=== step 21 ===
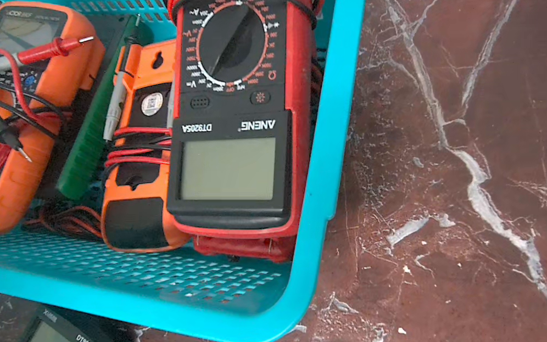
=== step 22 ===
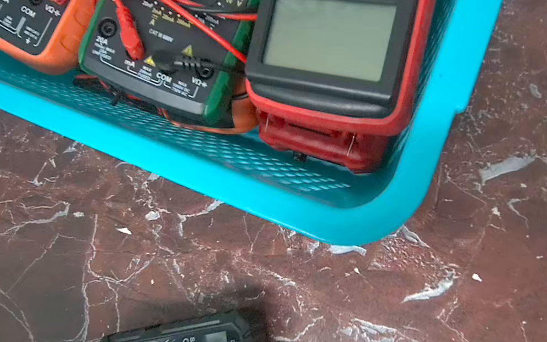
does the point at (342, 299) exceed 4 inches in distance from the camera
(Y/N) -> Y
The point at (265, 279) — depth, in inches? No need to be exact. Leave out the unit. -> 10
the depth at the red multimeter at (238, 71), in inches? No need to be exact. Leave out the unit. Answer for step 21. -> 9
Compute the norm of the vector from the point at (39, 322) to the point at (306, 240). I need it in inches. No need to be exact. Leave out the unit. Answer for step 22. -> 9
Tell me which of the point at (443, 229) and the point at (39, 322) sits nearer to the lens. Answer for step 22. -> point at (443, 229)
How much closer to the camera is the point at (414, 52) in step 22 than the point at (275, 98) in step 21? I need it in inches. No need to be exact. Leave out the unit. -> 2
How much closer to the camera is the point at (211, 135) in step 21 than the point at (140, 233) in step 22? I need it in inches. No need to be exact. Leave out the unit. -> 3
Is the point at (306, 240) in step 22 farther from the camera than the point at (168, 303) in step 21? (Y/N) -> Y
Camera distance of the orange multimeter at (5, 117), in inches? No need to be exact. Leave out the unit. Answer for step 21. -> 12
